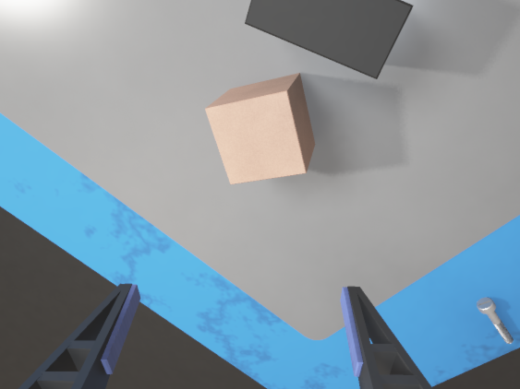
Please estimate how far the bolt located at (494, 318) lies ahead of the gripper tips along its pointing axis. I need it in cm. Format: JSON -> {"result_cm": 8.6}
Left or right of the claw is the box located at (332, 22)? Format: JSON -> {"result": "right"}
Is the target, the bolt located at (494, 318), left or right of where the fingers are? Format: JSON -> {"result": "right"}
